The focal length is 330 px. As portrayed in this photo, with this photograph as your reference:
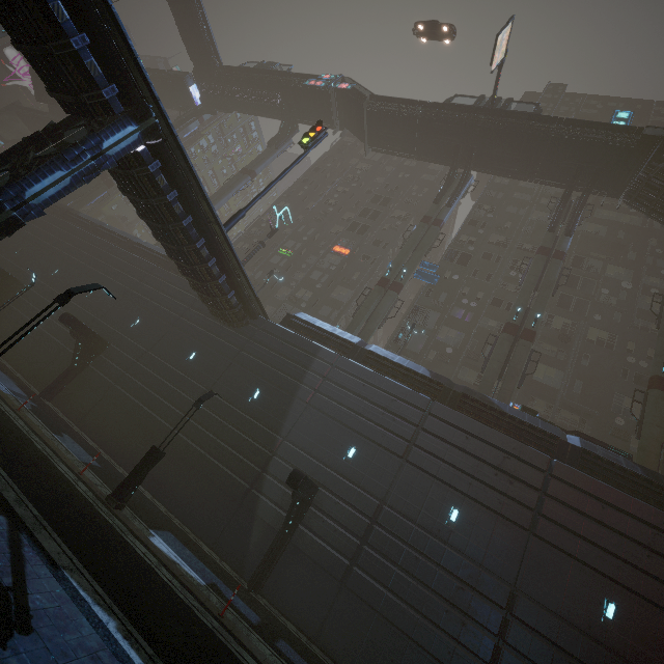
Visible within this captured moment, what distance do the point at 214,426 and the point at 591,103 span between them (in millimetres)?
71922

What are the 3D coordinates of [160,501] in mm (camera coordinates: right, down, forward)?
(-9035, 8925, 17469)

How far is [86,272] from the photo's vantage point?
28.2 metres

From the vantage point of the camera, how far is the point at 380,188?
4541cm

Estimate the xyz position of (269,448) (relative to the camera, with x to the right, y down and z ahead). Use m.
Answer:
(-3.39, 6.31, 17.95)

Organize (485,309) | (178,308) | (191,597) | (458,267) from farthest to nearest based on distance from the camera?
(458,267)
(485,309)
(178,308)
(191,597)

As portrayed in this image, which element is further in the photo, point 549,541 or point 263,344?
point 263,344

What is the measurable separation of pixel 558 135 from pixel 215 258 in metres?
30.2

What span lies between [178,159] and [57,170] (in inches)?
182

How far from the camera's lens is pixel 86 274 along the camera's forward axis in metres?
28.1

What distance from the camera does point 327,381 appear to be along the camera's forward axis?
777 inches

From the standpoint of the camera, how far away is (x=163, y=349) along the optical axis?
22875 mm

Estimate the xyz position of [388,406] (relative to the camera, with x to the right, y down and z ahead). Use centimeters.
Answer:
(312, 410, 1833)

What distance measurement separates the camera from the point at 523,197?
4278 centimetres

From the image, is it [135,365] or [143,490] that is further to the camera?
[135,365]

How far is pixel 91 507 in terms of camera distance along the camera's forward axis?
1165cm

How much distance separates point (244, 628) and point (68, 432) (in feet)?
46.9

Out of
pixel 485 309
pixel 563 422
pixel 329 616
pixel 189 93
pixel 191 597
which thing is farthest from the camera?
pixel 189 93

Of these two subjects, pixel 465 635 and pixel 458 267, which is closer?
pixel 465 635

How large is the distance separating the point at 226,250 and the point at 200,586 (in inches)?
587

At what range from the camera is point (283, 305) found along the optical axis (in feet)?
119

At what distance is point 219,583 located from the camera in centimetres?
1284

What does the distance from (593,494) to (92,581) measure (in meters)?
18.8
